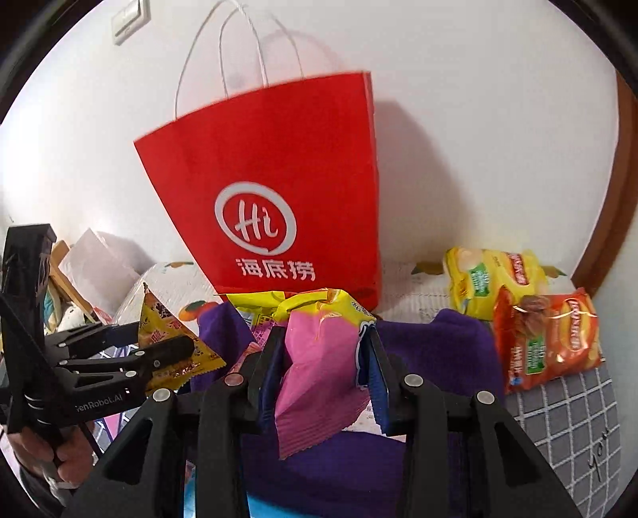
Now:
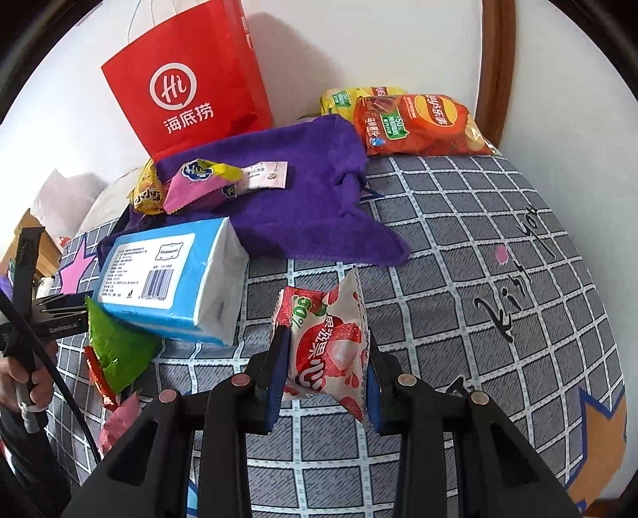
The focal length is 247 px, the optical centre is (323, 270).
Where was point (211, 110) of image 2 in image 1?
[314, 272]
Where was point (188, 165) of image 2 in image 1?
hidden
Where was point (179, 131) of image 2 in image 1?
[258, 278]
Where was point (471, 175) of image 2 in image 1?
[576, 404]
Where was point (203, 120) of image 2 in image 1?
[298, 280]
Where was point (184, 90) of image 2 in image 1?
[273, 234]
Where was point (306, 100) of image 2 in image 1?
[424, 244]
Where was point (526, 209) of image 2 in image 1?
[601, 436]
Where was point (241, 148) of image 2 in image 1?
hidden
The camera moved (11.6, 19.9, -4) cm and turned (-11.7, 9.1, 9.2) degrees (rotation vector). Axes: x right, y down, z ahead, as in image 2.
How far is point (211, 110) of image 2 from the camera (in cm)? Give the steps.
In image 1: (314, 272)
Lens distortion: too large to triangulate
Depth: about 28.7 cm
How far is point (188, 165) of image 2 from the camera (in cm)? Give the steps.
In image 1: hidden, so can't triangulate
Depth: about 22.1 cm
